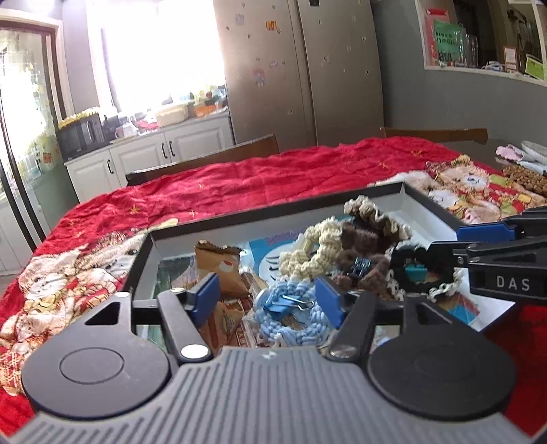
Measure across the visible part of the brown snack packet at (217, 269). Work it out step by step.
True size ≈ 3.5 cm
Endpoints: (198, 272), (239, 266)
Apparent size = √((239 - 198)² + (272 - 266)²) = 41 px
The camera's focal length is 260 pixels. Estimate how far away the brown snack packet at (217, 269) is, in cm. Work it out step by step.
Depth = focal length · true size / apparent size = 260 · 3.5 / 41 = 22.2 cm
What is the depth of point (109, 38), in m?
1.480
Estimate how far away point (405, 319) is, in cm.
7.2
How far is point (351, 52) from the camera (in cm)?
117.7
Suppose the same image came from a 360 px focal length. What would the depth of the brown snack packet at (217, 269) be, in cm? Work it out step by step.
Depth = focal length · true size / apparent size = 360 · 3.5 / 41 = 30.7 cm
